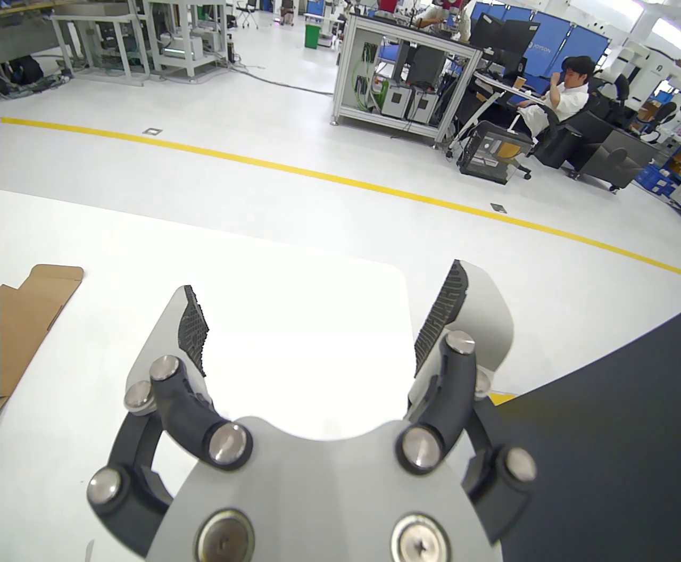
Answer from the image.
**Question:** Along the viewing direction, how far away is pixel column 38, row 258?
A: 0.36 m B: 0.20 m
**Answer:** A

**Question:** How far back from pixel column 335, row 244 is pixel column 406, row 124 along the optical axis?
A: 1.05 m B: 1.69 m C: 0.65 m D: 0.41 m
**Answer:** A

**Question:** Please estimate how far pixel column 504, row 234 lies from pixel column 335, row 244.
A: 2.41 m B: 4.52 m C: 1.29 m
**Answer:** C

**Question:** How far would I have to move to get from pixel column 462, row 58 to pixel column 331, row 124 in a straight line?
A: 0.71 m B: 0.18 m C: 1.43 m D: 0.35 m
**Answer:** C

